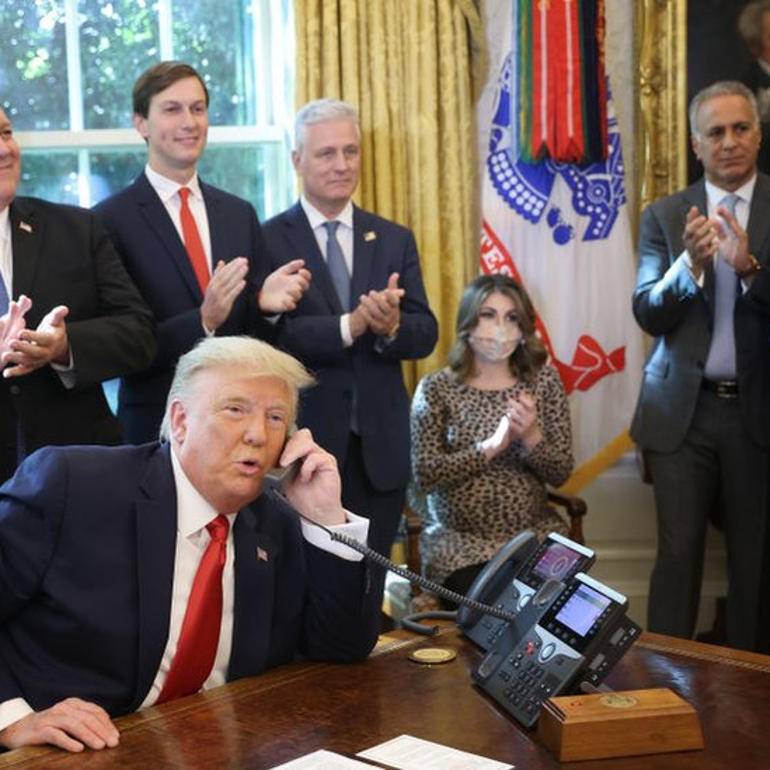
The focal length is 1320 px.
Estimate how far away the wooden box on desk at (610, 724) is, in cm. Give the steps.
Edges: (537, 731), (699, 717)
True span across the view ≈ 22.4 cm
Span in pixels = √((699 − 537)² + (731 − 717)²) = 163 px
Distance = focal length × true span ÷ span in pixels = 1320 × 22.4 ÷ 163 = 181.4 cm
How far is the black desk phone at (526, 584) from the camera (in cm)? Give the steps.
Edges: (461, 633), (576, 542)
True span across the view ≈ 24.7 cm
Span in pixels = √((576 − 461)² + (633 − 542)²) = 147 px
Distance = focal length × true span ÷ span in pixels = 1320 × 24.7 ÷ 147 = 221.8 cm
